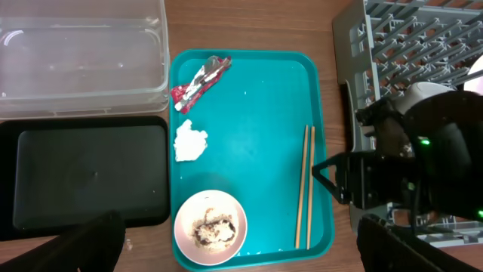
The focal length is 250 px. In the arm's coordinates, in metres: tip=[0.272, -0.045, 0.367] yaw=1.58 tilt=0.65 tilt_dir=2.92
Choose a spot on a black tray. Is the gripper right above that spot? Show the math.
Black tray: pixel (83, 177)
Spot straight below the gripper: (206, 190)
Error right in the image ≈ -0.215 m
Error up in the image ≈ 0.018 m
Image right, in the arm's axes = (cos(yaw), sin(yaw)) = (cos(1.58), sin(1.58)) = (-0.009, 1.000)
Image up, in the arm's axes = (-sin(yaw), cos(yaw)) = (-1.000, -0.009)
Move = error right * image right + error up * image up = -0.215 * (-0.009, 1.000) + 0.018 * (-1.000, -0.009) = (-0.016, -0.215) m
Target = tip + move = (0.272, -0.045) + (-0.016, -0.215) = (0.256, -0.260) m
Distance to move = sqrt((-0.016)^2 + (-0.215)^2) = 0.216 m
Lined up (within 0.02 m)? 0.216 >= 0.02, so no
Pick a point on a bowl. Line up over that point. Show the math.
Bowl: pixel (210, 226)
Spot straight below the gripper: (206, 190)
Error right in the image ≈ 0.008 m
Error up in the image ≈ -0.061 m
Image right, in the arm's axes = (cos(yaw), sin(yaw)) = (cos(1.58), sin(1.58)) = (-0.009, 1.000)
Image up, in the arm's axes = (-sin(yaw), cos(yaw)) = (-1.000, -0.009)
Move = error right * image right + error up * image up = 0.008 * (-0.009, 1.000) + (-0.061) * (-1.000, -0.009) = (0.061, 0.009) m
Target = tip + move = (0.272, -0.045) + (0.061, 0.009) = (0.333, -0.036) m
Distance to move = sqrt(0.061^2 + 0.009^2) = 0.062 m
Lined up to begin with (within 0.02 m)? 0.062 >= 0.02, so no
